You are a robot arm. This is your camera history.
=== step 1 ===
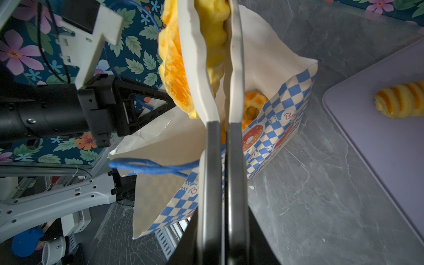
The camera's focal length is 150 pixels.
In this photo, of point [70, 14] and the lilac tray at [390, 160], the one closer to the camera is point [70, 14].
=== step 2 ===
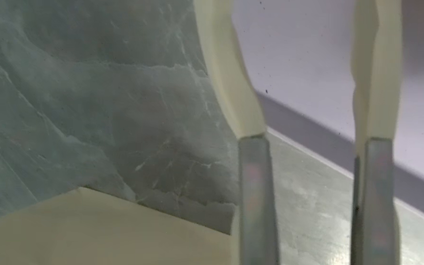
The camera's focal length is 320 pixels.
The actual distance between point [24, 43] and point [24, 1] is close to 27 millimeters.
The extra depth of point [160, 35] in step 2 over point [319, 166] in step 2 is 46 millimeters.
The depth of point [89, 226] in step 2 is 233 millimeters.
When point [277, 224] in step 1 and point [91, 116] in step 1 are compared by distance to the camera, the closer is point [91, 116] in step 1.
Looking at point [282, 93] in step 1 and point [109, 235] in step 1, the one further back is point [109, 235] in step 1.
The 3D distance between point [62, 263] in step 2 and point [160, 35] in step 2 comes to 126 millimeters.
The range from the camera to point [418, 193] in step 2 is 127 millimeters.
